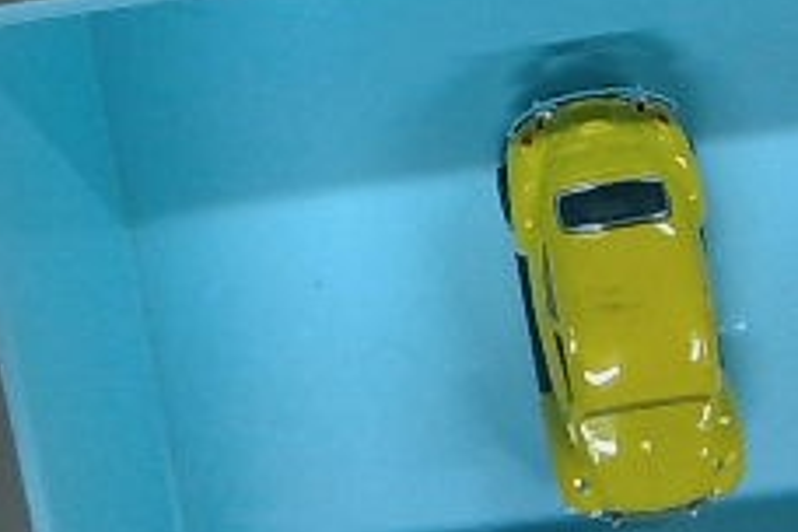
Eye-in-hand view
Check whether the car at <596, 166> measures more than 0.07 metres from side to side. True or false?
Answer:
false
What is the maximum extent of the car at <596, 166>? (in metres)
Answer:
0.108 metres
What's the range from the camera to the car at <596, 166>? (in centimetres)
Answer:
38.6 centimetres
